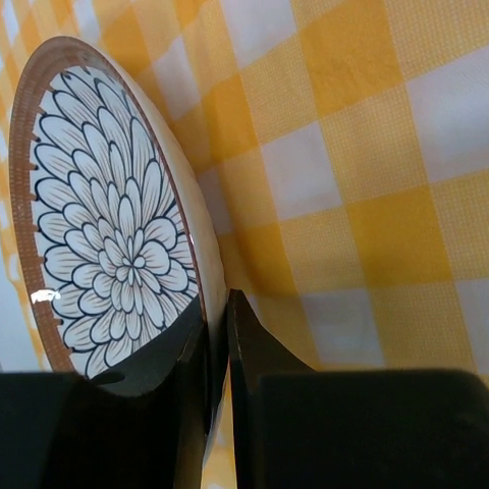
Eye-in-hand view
lateral correction for the fabric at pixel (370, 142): right
distance camera to the fabric (millimeters): 111
